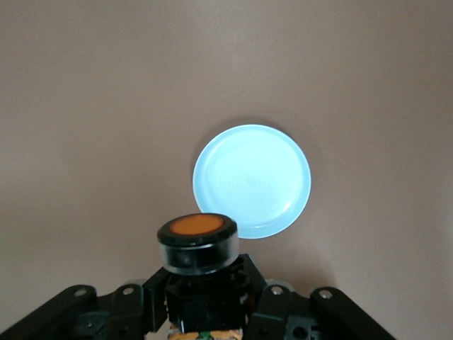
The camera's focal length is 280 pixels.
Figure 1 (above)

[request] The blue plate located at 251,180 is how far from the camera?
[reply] approximately 44.8 cm
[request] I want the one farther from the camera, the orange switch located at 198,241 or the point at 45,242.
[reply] the point at 45,242
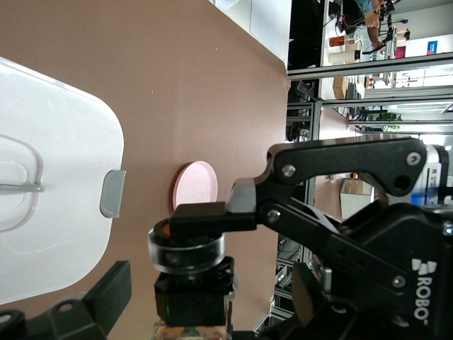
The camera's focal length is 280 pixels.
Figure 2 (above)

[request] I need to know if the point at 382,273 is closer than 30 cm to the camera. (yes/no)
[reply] yes
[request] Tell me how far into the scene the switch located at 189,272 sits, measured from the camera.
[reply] approximately 14.8 cm
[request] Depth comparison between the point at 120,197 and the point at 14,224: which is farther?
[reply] the point at 120,197
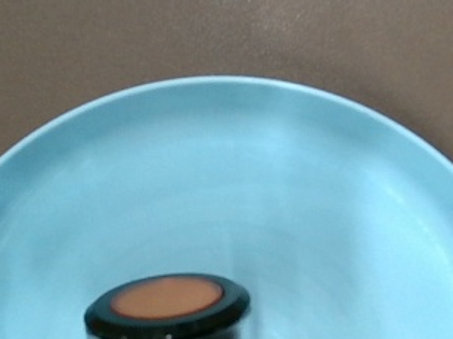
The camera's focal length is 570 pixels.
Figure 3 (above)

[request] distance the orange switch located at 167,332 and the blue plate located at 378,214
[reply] approximately 8.2 cm
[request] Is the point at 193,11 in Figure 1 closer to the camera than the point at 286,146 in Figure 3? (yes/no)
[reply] no
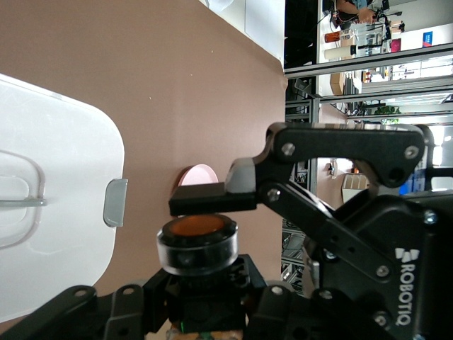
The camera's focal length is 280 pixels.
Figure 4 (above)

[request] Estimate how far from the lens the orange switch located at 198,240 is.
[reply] approximately 11.2 cm
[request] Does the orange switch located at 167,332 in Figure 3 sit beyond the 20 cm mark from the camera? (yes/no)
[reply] no
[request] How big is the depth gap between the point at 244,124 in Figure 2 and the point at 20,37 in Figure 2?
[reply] approximately 58.2 cm
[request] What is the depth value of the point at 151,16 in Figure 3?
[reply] approximately 16.9 cm
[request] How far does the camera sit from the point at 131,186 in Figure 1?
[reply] approximately 46.4 cm
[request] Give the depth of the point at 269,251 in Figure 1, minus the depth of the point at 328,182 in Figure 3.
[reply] 31.3 cm
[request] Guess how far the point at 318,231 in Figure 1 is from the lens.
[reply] approximately 46.7 cm
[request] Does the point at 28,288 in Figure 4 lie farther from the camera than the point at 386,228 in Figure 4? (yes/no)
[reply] yes
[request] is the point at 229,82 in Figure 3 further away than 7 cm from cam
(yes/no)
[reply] yes
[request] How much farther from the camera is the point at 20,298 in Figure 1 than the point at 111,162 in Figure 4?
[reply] 16.3 cm
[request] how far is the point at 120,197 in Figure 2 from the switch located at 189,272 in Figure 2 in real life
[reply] approximately 25.7 cm
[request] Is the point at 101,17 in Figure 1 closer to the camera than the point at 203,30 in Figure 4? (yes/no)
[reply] yes
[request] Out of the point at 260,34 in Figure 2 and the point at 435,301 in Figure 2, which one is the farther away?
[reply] the point at 260,34 in Figure 2
